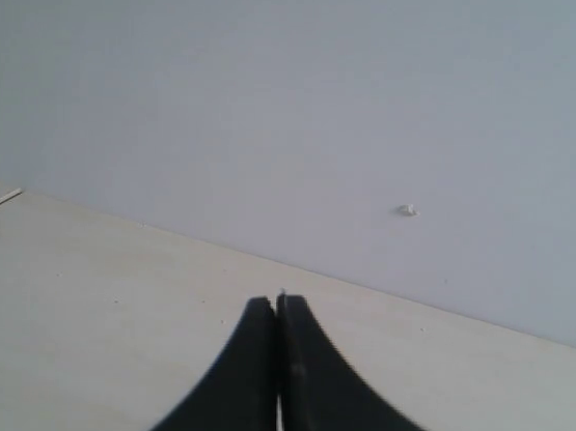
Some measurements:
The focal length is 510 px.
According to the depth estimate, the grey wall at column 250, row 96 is 0.574 m from the camera.
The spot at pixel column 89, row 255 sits 0.592 m from the camera.
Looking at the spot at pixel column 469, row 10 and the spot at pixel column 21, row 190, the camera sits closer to the spot at pixel column 469, row 10.
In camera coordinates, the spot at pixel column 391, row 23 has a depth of 0.515 m.
